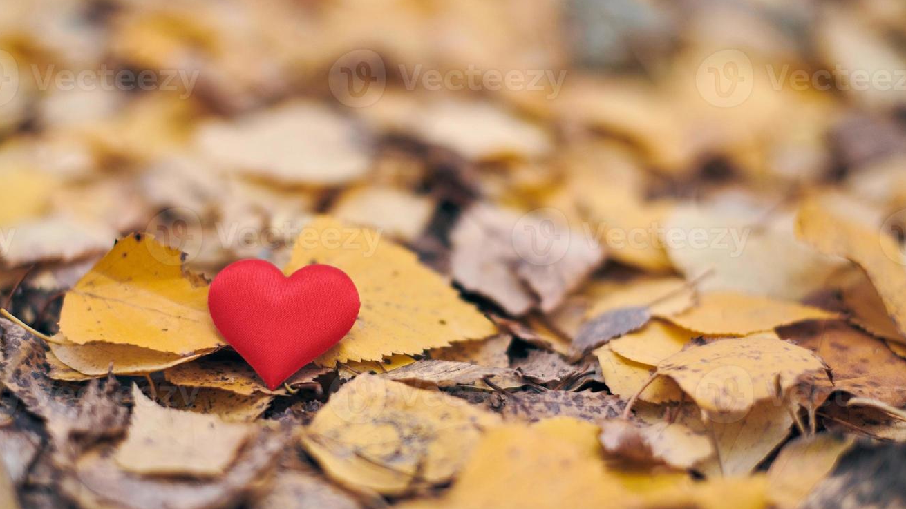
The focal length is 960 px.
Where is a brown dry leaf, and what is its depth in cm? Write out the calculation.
Pixel: (165, 492)
Edges: (70, 498), (287, 447)
Span in the image = sqrt((287 - 70)^2 + (498 - 447)^2) = 223 px
Real span: about 3.9 cm
Distance from the camera = focal length * real span / span in the image = 960 * 3.9 / 223 = 16.8 cm
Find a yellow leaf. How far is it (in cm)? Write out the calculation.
Pixel: (387, 295)
Edges: (299, 235), (478, 338)
Span in the image = sqrt((478 - 299)^2 + (338 - 235)^2) = 207 px
Real span: about 4.8 cm
Distance from the camera = focal length * real span / span in the image = 960 * 4.8 / 207 = 22.3 cm
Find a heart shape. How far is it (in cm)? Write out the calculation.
Pixel: (282, 313)
Edges: (211, 313), (359, 313)
Span in the image = 359 - 211 = 148 px
Real span: about 3.1 cm
Distance from the camera = focal length * real span / span in the image = 960 * 3.1 / 148 = 20.1 cm
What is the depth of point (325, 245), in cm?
22.5
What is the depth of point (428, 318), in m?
0.215
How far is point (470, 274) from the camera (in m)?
0.238
